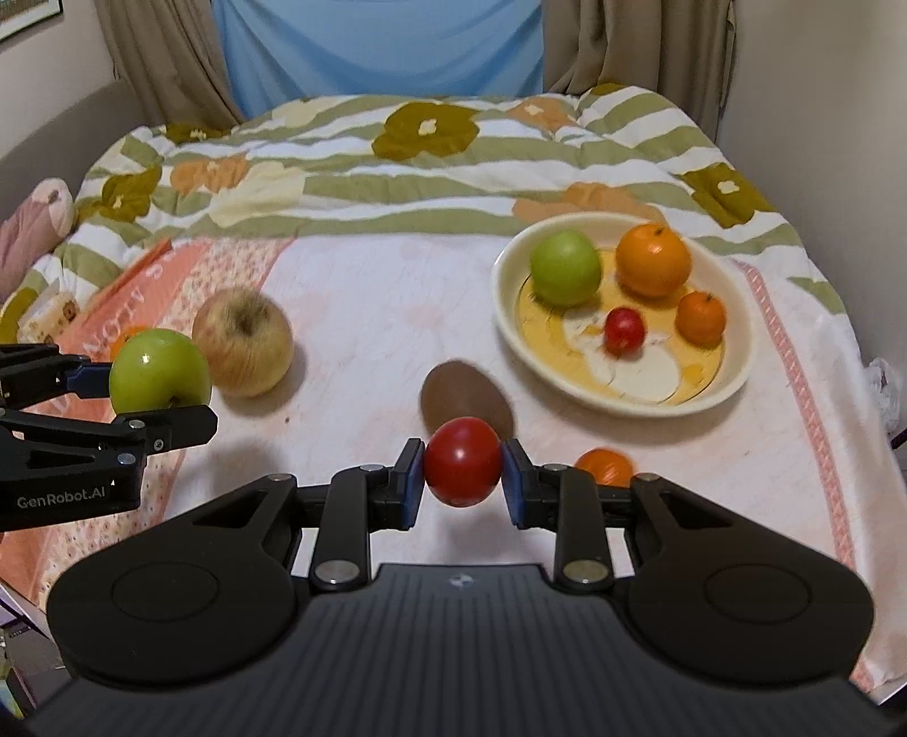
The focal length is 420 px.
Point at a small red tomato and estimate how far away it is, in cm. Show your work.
Location: (461, 461)
Edge pixels: (462, 417), (462, 506)
Span in the image = 506 − 417 = 89 px
Real span ≈ 2.9 cm
Distance = focal length × real span / span in the image = 420 × 2.9 / 89 = 13.7 cm
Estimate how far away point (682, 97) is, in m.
1.089
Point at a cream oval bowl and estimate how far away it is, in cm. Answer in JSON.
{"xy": [606, 228], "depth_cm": 33.8}
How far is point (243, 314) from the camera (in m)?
0.244
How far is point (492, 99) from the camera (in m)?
1.146
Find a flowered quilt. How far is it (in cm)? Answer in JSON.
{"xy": [363, 162], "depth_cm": 85.8}
